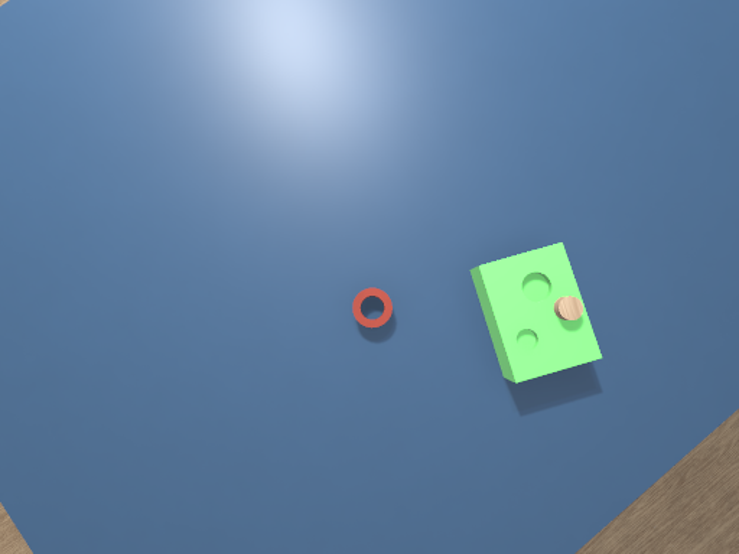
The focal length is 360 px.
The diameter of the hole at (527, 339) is 2.7 cm.
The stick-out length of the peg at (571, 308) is 1.3 cm.
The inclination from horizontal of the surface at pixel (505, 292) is 0 degrees.
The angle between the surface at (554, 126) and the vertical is 90 degrees.
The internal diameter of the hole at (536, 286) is 3.8 cm.
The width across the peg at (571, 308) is 3.0 cm.
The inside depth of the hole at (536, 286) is 0.9 cm.
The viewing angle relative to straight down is 6 degrees.
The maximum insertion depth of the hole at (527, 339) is 0.7 cm.
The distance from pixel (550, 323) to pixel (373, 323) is 22.3 cm.
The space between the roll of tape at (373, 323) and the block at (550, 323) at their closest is 11.8 cm.
